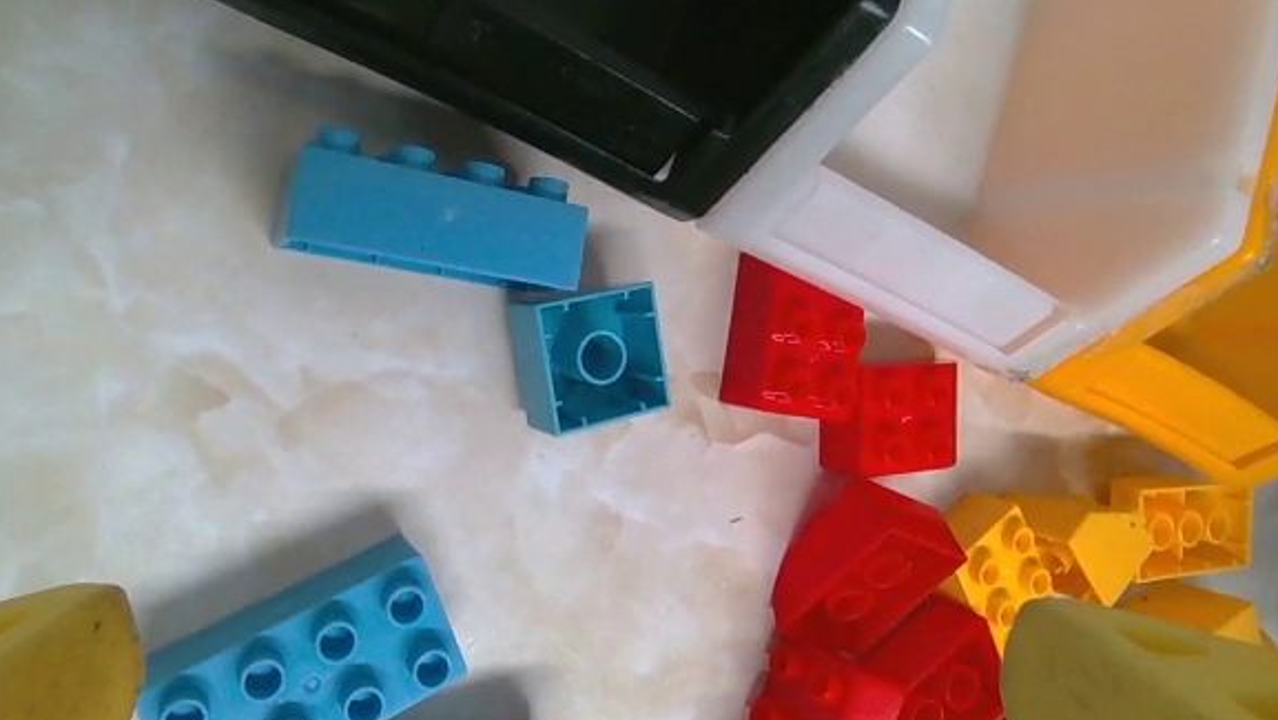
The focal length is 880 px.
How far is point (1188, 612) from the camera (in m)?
0.305
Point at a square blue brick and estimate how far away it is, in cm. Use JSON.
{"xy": [588, 348], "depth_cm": 21.6}
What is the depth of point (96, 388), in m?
0.185
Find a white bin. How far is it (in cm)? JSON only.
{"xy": [1059, 167], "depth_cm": 26.1}
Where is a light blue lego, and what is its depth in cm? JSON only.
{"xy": [262, 692], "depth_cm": 18.0}
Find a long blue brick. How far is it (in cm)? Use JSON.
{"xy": [390, 211], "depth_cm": 17.8}
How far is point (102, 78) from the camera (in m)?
0.184
